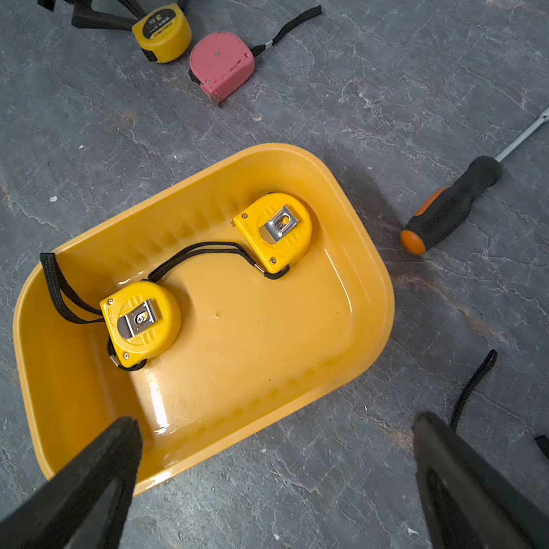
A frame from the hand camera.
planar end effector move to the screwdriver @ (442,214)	right 0.127 m; up 0.016 m
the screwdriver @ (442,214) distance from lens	0.234 m
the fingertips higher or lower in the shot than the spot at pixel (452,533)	higher
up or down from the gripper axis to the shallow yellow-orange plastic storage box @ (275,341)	down
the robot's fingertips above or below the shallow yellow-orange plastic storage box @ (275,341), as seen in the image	below
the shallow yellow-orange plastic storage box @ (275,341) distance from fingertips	0.156 m
